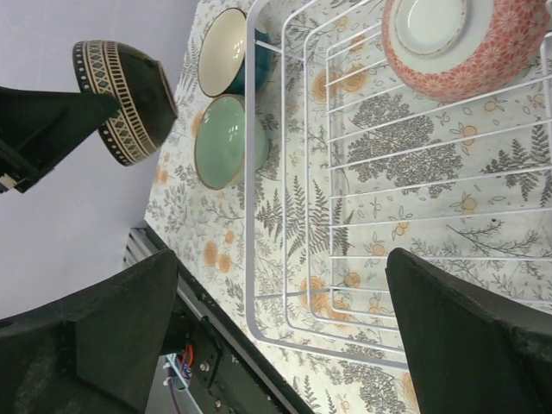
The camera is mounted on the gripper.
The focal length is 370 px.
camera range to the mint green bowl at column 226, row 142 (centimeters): 50.5
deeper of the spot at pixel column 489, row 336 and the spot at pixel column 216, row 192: spot at pixel column 216, row 192
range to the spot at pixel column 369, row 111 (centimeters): 37.9
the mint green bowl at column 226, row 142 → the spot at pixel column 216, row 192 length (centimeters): 10.0
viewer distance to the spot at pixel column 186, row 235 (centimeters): 63.5
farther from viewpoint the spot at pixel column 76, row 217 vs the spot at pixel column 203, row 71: spot at pixel column 76, row 217
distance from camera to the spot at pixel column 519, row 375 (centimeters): 6.4
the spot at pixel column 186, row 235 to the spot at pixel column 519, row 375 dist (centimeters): 60.3
